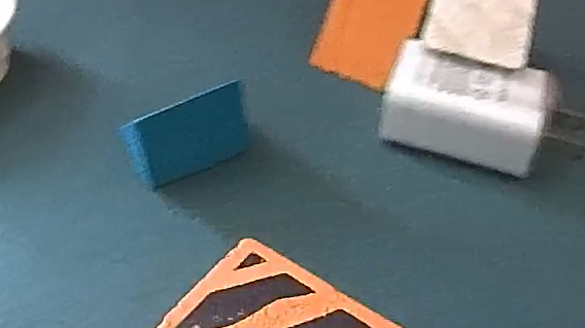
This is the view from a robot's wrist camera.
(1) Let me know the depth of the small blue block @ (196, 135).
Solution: 16.4 cm.
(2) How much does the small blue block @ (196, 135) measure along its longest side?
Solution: 3.2 cm.
